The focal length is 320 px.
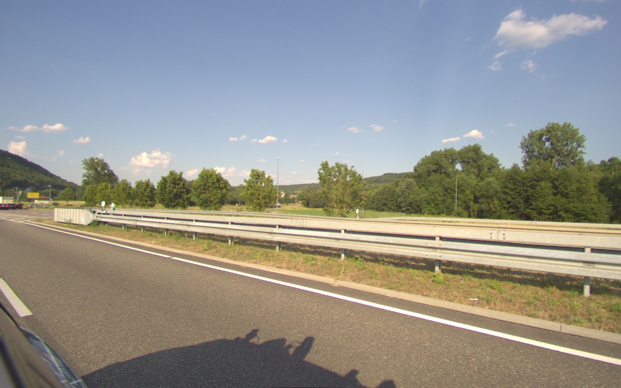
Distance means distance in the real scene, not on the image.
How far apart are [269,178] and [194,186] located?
17826mm

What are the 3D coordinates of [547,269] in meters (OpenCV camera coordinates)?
(3.35, 1.03, 4.47)

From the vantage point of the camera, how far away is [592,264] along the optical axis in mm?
4117

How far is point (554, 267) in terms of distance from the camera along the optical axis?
4.41m

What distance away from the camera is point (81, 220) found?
1688 centimetres

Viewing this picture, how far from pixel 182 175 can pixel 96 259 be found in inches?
2560

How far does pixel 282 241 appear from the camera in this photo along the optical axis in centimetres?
777

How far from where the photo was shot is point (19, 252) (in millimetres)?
10472

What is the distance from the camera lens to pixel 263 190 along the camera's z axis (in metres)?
48.4

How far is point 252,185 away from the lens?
4930 cm

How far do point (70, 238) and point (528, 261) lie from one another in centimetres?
1688

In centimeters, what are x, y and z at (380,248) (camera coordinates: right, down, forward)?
(139, 101, 602)

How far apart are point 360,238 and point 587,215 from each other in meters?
96.0

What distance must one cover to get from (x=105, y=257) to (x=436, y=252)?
9098mm

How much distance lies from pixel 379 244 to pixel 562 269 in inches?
122

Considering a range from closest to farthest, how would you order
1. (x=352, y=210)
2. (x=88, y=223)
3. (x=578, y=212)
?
(x=88, y=223) → (x=352, y=210) → (x=578, y=212)

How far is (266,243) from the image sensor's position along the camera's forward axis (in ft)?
26.2

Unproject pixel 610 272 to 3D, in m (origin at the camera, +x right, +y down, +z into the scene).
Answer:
(3.79, 0.96, 4.02)

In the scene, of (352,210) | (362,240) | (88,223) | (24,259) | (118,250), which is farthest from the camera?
(352,210)

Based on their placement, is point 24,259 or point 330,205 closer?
point 24,259

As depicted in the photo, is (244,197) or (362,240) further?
(244,197)

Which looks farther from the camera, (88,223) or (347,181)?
(347,181)

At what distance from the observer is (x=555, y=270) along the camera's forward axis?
4.42 meters
